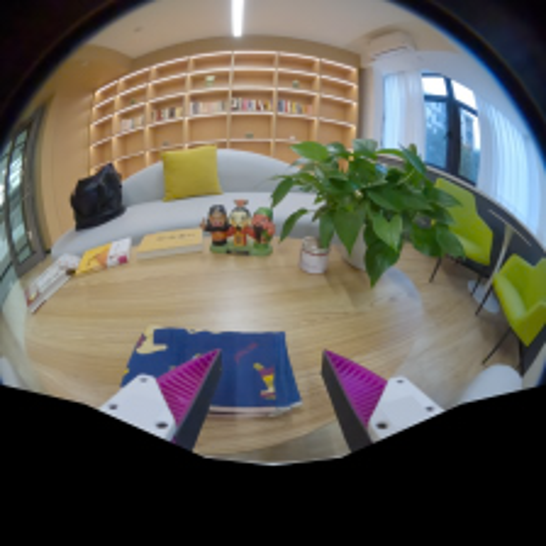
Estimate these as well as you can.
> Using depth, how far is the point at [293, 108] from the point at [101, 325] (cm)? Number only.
308.1
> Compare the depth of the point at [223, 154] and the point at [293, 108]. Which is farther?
point at [293, 108]
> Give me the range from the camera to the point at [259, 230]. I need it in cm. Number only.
55.6
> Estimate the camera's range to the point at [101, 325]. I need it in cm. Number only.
31.9
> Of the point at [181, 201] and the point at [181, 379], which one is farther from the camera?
point at [181, 201]
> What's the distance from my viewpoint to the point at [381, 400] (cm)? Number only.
7.9
